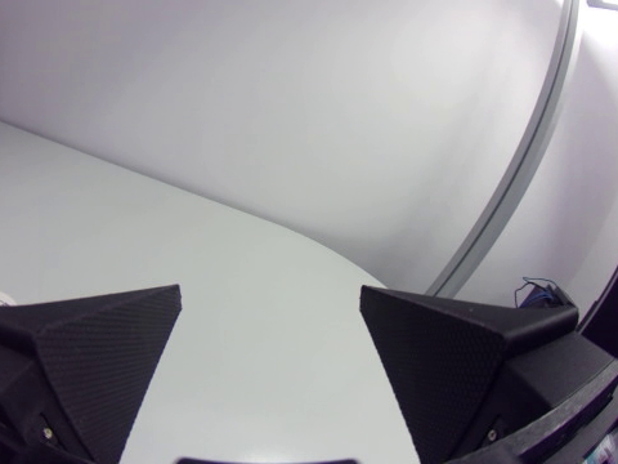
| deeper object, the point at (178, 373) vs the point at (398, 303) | the point at (178, 373) |
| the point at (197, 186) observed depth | 0.712 m |
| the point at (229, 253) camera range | 0.577 m |
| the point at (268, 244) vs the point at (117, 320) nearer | the point at (117, 320) |
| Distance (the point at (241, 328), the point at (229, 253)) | 0.189 m |
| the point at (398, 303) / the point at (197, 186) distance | 0.711 m |
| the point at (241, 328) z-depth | 0.432 m |
